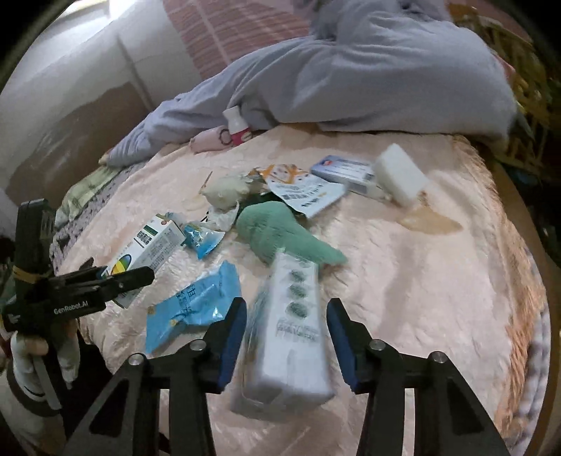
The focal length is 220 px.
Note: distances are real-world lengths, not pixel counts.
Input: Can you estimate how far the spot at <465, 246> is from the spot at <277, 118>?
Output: 40.4 cm.
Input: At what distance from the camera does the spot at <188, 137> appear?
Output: 60.6 cm.
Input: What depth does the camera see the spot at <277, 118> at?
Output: 39.0 cm.
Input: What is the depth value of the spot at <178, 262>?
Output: 29.0 cm.
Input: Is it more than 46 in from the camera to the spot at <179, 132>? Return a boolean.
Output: False
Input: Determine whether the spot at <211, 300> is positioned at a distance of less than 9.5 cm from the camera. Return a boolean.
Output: False
